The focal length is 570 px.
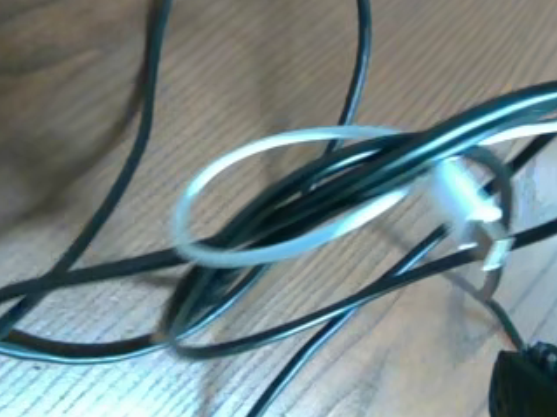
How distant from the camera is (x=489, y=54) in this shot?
1.079ft

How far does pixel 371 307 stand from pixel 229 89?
0.388 feet

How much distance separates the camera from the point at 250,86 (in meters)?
0.239

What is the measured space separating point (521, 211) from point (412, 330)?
0.350 ft

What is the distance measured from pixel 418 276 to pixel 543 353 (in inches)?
7.37

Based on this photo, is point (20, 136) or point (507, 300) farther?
point (507, 300)

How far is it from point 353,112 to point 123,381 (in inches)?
6.03

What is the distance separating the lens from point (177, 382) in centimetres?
21.3

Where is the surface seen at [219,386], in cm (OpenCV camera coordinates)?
(-2.4, 6.9, 22.2)

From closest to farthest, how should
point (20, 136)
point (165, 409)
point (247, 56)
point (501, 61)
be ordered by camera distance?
point (20, 136)
point (165, 409)
point (247, 56)
point (501, 61)

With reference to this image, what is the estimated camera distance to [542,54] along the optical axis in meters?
0.358

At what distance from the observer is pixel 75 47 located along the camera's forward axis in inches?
7.82

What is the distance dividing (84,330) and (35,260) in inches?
1.17

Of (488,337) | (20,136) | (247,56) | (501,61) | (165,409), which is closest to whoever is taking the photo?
(20,136)

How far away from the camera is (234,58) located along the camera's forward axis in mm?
236

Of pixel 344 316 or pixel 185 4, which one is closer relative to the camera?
pixel 185 4

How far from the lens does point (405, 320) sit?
0.913 feet

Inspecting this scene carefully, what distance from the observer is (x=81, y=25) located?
0.200m

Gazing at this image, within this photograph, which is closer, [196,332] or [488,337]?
[196,332]

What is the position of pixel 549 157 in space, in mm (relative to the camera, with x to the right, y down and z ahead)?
(162, -31, 353)

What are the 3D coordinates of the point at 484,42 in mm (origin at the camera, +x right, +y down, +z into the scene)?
(117, -95, 328)

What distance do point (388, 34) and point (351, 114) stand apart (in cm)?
5.4

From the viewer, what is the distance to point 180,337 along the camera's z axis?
209 mm
